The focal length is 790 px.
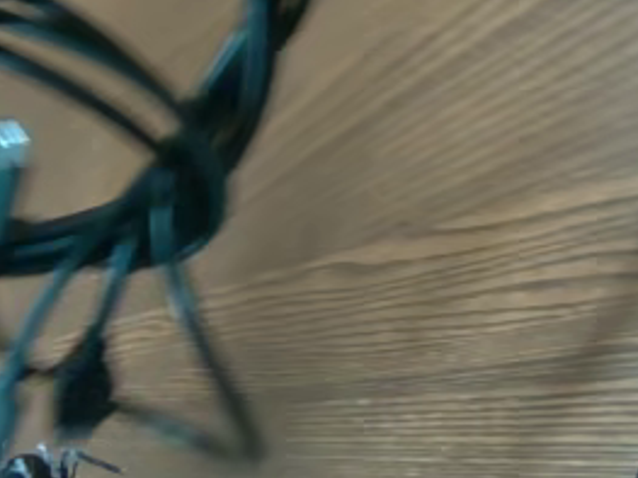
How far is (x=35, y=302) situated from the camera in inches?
29.72

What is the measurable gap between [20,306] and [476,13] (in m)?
0.60

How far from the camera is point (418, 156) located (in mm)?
421

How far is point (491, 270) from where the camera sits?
37.3cm

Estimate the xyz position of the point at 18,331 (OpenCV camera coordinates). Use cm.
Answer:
(-30.2, 9.3, 81.3)

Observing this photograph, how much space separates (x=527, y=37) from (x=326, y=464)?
0.827 ft

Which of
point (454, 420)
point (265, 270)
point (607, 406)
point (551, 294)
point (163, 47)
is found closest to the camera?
point (607, 406)

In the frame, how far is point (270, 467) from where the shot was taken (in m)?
0.48

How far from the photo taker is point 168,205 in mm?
187

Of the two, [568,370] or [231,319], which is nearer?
[568,370]

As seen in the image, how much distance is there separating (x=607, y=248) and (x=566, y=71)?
0.09m

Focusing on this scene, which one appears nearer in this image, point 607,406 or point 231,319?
point 607,406

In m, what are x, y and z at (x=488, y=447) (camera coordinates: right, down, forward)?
(0.079, 0.096, 0.361)

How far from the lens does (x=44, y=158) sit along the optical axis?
83.5cm

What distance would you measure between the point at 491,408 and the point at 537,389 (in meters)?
0.03

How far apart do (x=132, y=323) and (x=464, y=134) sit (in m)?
0.35

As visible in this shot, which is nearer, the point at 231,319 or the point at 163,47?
the point at 231,319

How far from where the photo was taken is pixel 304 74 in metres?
0.51

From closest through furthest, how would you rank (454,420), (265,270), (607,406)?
(607,406) → (454,420) → (265,270)

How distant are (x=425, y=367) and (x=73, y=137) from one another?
0.51m

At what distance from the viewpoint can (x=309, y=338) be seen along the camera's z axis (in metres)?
0.47

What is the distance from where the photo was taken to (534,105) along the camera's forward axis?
366 millimetres

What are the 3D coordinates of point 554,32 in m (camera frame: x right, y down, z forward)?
(0.112, -0.097, 0.363)
